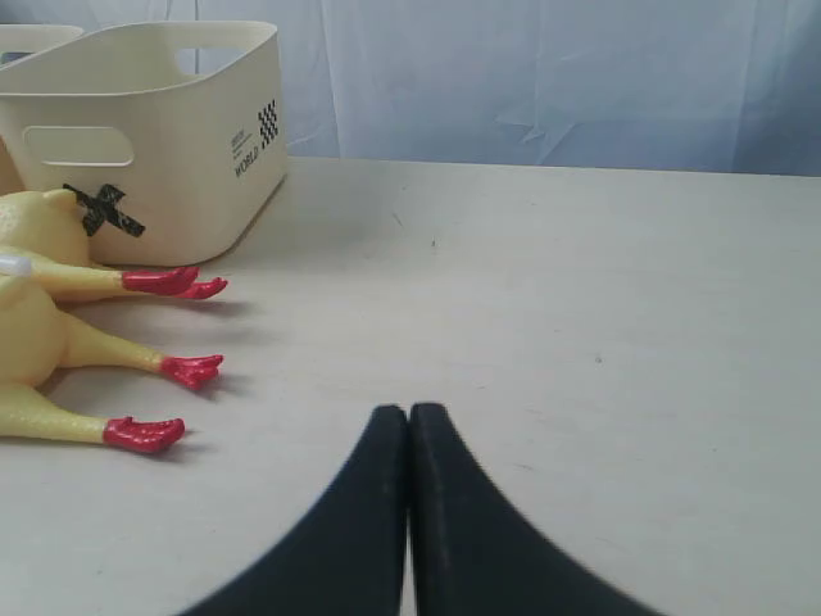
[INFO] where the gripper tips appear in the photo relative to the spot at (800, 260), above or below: below
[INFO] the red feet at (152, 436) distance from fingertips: 264 millimeters
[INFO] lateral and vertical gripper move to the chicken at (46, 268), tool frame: left 228 millimeters and down 61 millimeters
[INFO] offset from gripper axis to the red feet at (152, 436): left 136 millimeters and down 123 millimeters
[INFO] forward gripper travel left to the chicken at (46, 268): 283 millimeters
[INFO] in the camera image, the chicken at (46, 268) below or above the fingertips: above
